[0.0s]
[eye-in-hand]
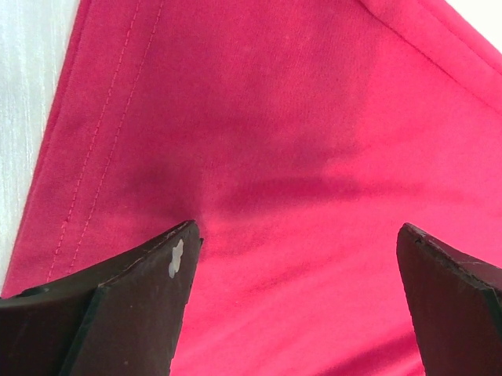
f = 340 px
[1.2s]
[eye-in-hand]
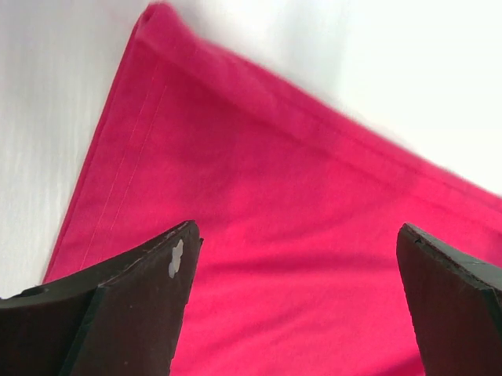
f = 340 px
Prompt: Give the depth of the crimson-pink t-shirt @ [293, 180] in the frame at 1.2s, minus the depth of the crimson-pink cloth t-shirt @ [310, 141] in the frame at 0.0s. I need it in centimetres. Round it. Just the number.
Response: 5

